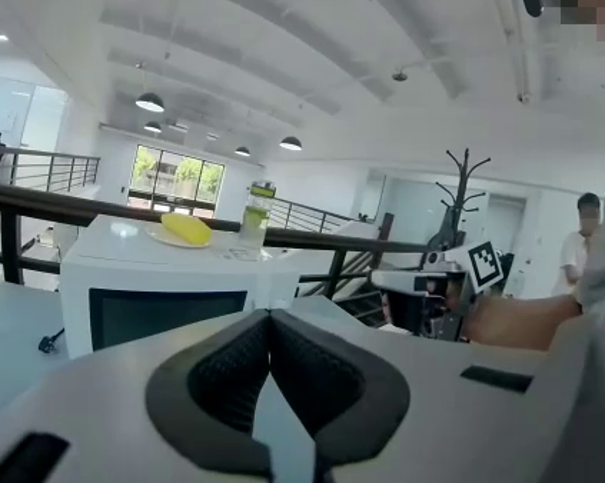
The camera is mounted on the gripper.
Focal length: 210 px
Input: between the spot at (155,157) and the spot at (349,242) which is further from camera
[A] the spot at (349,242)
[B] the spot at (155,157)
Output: B
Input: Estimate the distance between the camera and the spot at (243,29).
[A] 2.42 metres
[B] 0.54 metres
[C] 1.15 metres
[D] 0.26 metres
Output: A
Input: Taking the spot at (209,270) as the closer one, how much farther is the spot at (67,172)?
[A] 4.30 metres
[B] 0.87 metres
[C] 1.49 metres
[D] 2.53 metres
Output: D
